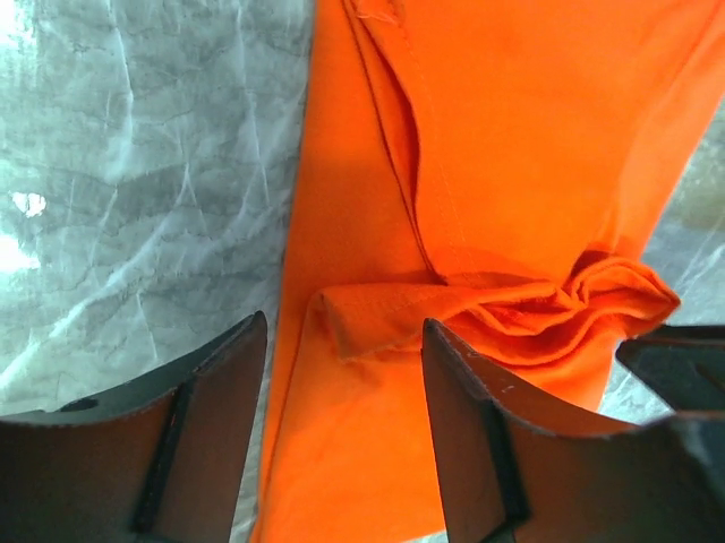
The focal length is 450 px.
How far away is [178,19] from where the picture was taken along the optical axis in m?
0.120

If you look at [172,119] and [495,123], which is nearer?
[172,119]

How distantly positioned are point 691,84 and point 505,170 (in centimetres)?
11.8

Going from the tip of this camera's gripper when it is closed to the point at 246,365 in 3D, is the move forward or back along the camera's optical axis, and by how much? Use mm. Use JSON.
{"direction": "back", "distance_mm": 24}

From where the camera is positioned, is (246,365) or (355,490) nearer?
(246,365)

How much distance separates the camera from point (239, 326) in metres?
0.133

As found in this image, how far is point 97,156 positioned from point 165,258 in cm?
3.6

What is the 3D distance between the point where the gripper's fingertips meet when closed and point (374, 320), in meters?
0.020

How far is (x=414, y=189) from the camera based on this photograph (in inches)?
6.83

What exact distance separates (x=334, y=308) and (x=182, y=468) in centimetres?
8.8

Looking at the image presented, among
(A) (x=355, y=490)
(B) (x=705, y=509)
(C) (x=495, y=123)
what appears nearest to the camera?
(B) (x=705, y=509)

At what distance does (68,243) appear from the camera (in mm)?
130

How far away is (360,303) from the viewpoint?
0.546ft

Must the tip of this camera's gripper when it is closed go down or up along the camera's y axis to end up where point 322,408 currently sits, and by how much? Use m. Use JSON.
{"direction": "down", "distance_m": 0.040}

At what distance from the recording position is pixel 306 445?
192 mm

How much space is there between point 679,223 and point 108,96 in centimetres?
31.9

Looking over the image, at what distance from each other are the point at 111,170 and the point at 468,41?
12.6cm

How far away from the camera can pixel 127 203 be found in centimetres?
13.3

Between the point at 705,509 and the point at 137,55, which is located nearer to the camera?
the point at 705,509

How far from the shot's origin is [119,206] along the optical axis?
0.133m

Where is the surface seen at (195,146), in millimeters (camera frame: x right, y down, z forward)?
(-51, -39, 135)

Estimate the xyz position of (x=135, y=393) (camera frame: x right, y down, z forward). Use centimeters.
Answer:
(-4.2, 2.2, 8.2)

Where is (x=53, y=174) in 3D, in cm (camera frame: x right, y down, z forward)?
(-8.5, -2.8, 12.2)

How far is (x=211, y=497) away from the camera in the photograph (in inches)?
3.89

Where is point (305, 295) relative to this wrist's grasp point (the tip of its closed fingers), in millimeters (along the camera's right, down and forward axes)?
(-15, -9, 21)

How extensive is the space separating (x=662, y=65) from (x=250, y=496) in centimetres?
27.7

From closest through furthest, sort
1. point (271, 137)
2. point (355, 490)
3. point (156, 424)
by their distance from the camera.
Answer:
point (156, 424) → point (271, 137) → point (355, 490)
